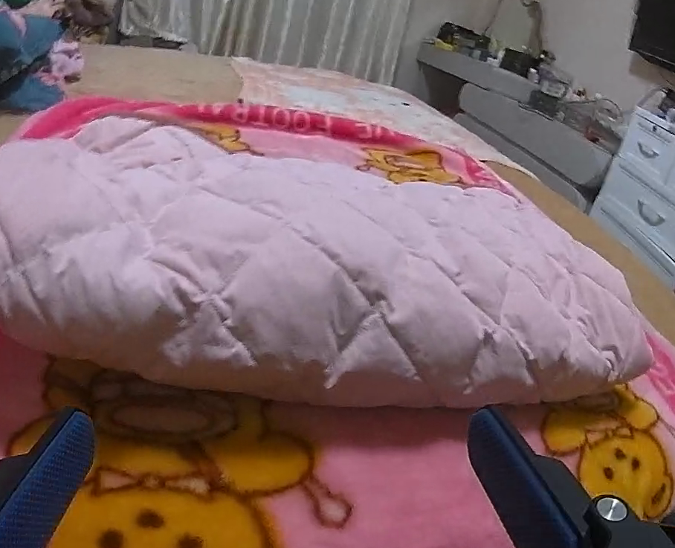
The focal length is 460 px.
Straight-line distance, point <578, 546> to point <294, 71>?
A: 1.11 m B: 1.88 m C: 3.18 m D: 5.37 m
Answer:
B
Depth check: is point <453, 41> in front of point <469, 221> from the camera's point of view?
A: No B: Yes
Answer:
A
Which one is more distant from the lens: point <639, 93> or point <578, 546>?
A: point <578, 546> B: point <639, 93>
Answer:
B
